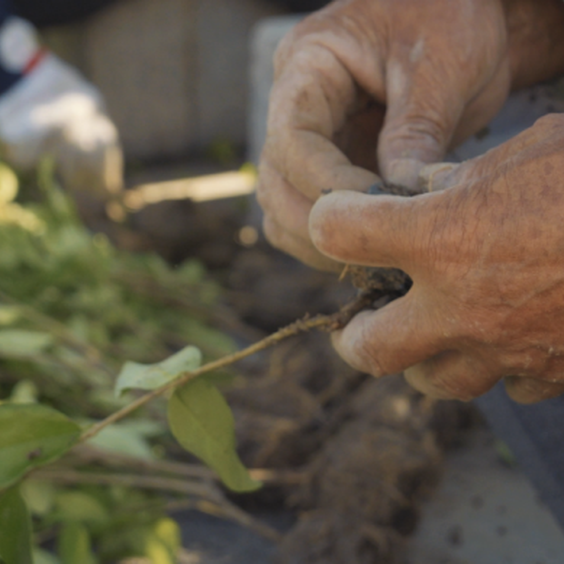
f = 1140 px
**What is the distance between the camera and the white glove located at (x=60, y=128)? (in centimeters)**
105 centimeters

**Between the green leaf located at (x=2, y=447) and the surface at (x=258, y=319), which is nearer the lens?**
the green leaf located at (x=2, y=447)

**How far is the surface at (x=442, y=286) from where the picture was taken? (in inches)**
17 inches

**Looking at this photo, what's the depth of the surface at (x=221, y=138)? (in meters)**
1.36 meters

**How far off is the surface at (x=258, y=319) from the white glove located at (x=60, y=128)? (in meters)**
0.30 meters

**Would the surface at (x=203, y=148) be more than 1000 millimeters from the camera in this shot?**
yes

